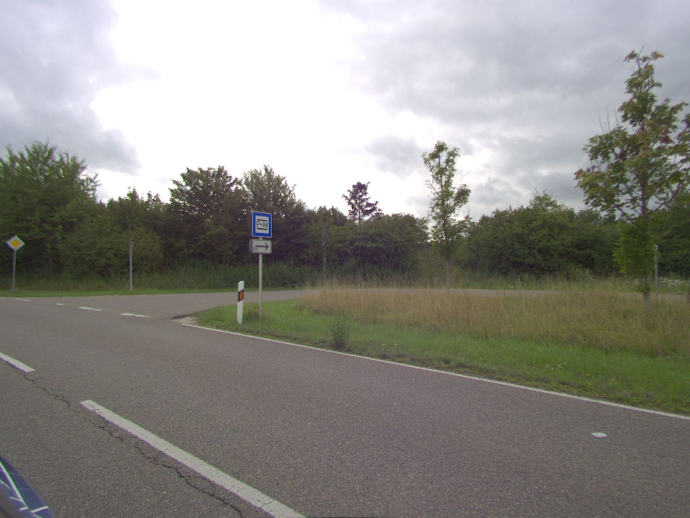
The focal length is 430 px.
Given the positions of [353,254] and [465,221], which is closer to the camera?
[465,221]

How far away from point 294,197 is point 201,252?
752cm

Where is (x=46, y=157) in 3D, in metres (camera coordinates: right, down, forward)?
(-20.03, -6.61, 28.91)

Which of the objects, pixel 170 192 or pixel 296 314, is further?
pixel 170 192

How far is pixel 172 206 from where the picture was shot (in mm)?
28964

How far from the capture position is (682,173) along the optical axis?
10103 mm

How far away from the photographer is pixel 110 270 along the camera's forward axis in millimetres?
27006

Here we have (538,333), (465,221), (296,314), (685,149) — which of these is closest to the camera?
(538,333)

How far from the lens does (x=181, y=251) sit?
29571 millimetres

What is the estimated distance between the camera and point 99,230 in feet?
92.8

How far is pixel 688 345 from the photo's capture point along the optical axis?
6.88 metres

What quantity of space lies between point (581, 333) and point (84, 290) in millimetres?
26318

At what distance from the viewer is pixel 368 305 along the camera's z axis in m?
11.8

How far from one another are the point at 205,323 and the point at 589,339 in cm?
831

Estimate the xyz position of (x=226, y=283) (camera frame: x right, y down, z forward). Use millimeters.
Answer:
(-7254, 1462, 26410)

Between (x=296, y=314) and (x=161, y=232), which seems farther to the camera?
(x=161, y=232)

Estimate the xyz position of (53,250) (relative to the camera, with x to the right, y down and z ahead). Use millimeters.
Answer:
(-20377, -601, 30099)

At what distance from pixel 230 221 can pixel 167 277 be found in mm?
5474

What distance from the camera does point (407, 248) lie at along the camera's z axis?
1116 inches

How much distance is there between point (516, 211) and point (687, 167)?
20.6 metres

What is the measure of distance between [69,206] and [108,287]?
7.76m

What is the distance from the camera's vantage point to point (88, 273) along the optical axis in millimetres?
27188

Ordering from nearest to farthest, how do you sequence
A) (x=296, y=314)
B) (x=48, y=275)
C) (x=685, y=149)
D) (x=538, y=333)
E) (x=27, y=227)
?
(x=538, y=333) → (x=685, y=149) → (x=296, y=314) → (x=27, y=227) → (x=48, y=275)
